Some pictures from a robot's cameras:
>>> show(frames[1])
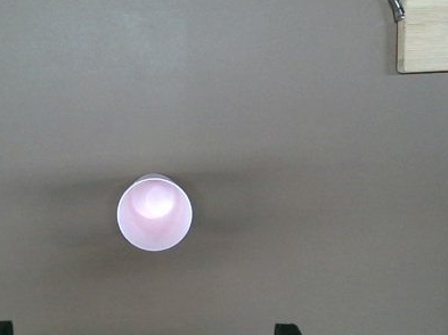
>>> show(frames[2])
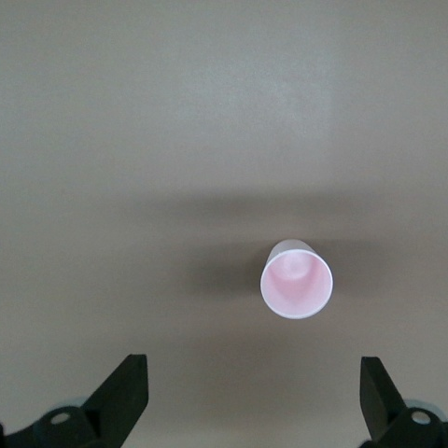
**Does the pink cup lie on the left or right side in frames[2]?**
Right

